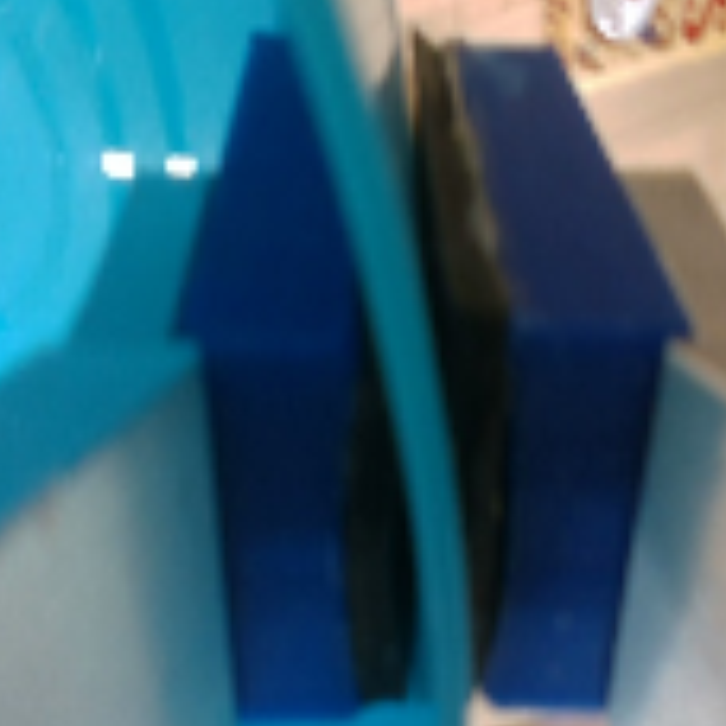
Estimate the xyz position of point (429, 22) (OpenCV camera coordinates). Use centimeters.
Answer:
(3.3, -12.6, 38.8)

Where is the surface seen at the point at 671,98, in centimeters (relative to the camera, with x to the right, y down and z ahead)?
(16.7, -10.7, 42.5)

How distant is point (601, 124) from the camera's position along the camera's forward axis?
0.424 meters

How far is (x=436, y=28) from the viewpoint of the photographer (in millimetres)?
388

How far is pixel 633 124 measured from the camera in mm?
427

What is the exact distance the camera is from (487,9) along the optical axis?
0.389m

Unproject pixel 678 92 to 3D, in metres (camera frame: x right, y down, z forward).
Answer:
(0.170, -0.109, 0.424)

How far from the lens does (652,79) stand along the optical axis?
0.420 metres

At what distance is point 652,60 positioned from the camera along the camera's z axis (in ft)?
1.350

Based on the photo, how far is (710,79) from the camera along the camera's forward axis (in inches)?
16.71

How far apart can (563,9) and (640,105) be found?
6.4 cm

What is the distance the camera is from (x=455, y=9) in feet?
1.268

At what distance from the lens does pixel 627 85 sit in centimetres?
41.7
